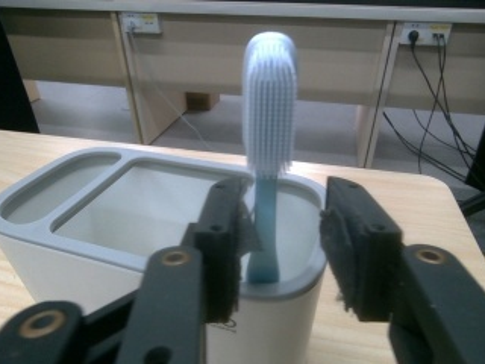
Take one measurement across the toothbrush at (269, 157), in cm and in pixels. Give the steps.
Physical size ≈ 1.2 cm
Edges: (247, 157), (290, 157)
Size in the image = 290 − 247 = 43 px
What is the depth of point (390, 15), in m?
1.199
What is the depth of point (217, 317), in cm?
7.7
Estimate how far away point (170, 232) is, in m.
0.210
